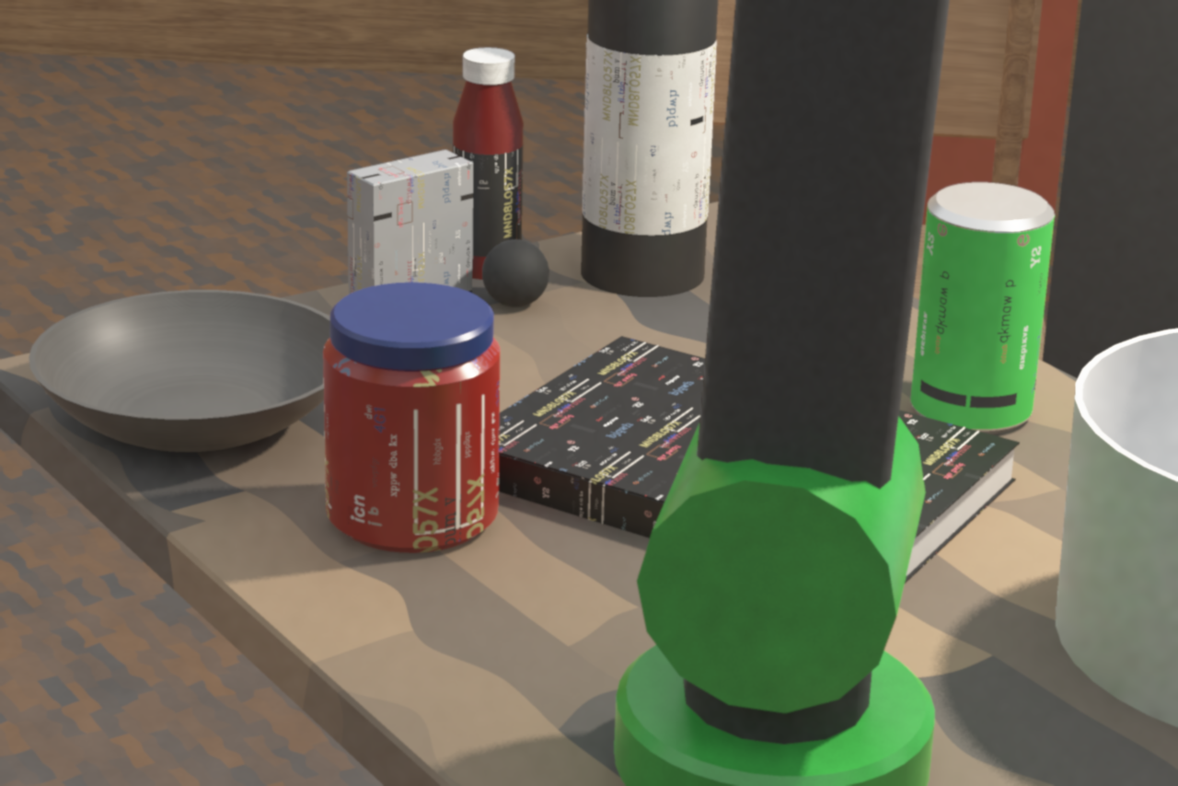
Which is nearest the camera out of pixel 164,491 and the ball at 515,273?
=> pixel 164,491
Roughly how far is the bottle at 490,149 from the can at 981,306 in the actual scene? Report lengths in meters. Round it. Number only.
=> 0.3
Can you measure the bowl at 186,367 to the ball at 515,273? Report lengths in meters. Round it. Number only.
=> 0.2
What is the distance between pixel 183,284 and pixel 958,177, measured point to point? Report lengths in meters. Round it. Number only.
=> 1.2
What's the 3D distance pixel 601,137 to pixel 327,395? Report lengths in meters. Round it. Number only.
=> 0.3
